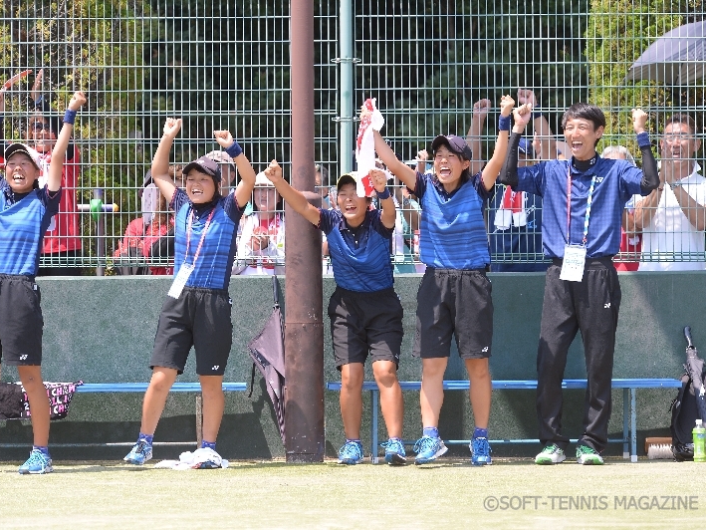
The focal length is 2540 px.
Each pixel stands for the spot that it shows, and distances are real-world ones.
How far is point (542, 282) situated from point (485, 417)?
1782mm

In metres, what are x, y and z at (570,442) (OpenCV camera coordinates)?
(1.44, 1.18, 16.88)

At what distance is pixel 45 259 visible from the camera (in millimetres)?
17558

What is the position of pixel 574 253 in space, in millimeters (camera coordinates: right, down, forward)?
(1349, -70, 15495)

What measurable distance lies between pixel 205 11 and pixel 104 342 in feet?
7.69

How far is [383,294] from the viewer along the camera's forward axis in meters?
15.8

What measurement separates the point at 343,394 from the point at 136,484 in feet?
8.49

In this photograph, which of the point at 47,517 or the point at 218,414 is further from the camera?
the point at 218,414

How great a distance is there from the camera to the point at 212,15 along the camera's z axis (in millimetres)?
17170

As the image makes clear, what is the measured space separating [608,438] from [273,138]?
301 cm

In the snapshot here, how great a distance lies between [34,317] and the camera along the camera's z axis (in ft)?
49.1

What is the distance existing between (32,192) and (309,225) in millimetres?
1748

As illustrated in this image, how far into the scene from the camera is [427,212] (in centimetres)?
1578

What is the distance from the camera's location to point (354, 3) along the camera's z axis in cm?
1708

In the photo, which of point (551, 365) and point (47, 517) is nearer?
point (47, 517)

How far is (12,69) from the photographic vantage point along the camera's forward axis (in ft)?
57.3

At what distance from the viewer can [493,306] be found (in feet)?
54.2

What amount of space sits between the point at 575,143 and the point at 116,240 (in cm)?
345

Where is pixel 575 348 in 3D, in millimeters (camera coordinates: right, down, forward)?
(1489, 557, 17019)

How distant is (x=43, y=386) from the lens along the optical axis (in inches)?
599

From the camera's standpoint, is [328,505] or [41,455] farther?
[41,455]
